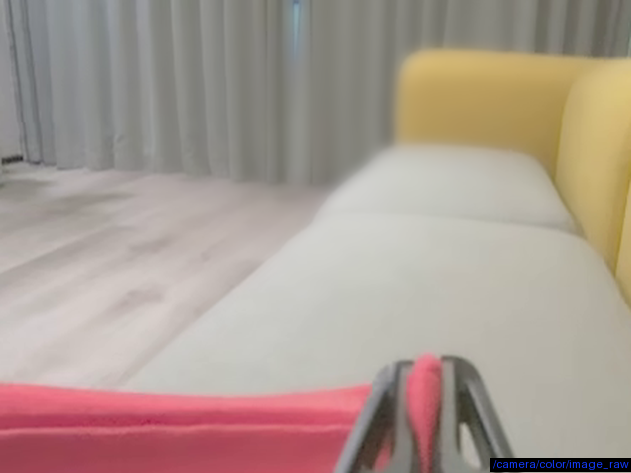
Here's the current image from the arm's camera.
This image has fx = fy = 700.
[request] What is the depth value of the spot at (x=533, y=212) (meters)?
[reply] 1.41
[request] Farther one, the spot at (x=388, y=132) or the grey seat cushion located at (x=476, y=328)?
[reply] spot at (x=388, y=132)
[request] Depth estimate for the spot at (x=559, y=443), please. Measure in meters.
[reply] 0.51
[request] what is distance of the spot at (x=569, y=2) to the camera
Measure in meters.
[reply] 3.12
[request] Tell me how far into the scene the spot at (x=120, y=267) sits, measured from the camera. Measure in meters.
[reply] 2.17
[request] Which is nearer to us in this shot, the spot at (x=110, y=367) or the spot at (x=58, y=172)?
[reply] spot at (x=110, y=367)
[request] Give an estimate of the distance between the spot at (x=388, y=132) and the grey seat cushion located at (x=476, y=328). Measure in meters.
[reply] 2.79
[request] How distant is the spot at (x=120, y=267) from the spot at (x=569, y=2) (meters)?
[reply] 2.25
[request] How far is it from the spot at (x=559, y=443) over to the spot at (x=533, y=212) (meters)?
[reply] 0.96
